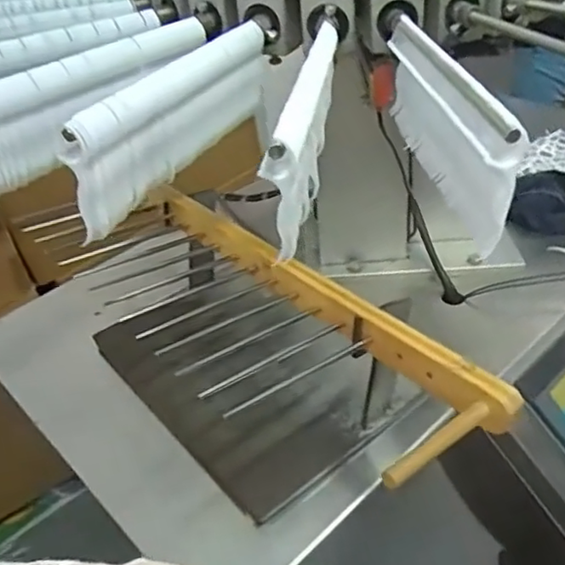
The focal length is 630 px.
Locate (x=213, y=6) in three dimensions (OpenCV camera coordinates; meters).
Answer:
(-0.056, -0.225, 0.507)

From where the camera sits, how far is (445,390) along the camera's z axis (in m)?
0.435

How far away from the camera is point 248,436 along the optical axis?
0.555 m

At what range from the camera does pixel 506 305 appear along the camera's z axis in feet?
2.224

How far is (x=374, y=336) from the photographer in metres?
0.472

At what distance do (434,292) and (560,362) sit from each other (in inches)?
6.27

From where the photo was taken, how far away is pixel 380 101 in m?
0.516

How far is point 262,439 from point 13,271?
111.8cm

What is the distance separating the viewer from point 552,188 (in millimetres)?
792

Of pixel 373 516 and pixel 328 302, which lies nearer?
pixel 328 302

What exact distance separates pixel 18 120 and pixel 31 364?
1.156ft

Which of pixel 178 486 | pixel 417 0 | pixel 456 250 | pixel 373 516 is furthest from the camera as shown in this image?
pixel 373 516

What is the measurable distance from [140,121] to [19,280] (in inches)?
48.73

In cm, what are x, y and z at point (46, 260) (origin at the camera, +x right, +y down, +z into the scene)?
(-55.1, -5.1, 148.7)

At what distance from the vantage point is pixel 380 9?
46.9 centimetres

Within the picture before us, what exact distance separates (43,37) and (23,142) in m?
0.126

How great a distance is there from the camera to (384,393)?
546 mm

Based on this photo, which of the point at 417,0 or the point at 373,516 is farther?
the point at 373,516

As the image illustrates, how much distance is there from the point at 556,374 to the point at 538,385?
0.070 ft

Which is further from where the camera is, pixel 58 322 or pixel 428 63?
pixel 58 322

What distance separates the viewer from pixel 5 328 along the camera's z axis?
0.733 meters

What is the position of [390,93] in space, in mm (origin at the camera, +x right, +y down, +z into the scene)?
(89, -156, 509)

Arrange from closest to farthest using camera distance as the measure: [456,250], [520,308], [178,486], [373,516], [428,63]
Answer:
1. [428,63]
2. [178,486]
3. [520,308]
4. [456,250]
5. [373,516]
